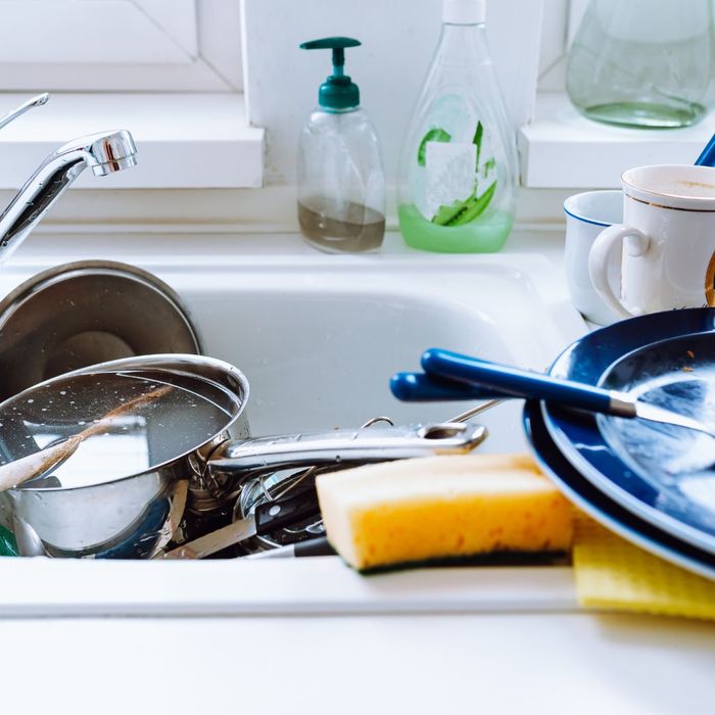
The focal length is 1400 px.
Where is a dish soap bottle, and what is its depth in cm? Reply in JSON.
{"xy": [340, 165], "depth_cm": 114.2}
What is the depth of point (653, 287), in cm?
90.3
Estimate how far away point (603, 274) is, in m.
0.905
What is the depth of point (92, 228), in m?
1.227
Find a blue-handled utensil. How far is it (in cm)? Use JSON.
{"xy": [436, 389], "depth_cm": 73.8}
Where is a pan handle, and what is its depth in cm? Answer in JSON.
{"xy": [342, 448], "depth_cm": 80.4}
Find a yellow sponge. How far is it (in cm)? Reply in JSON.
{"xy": [442, 510], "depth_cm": 71.5}
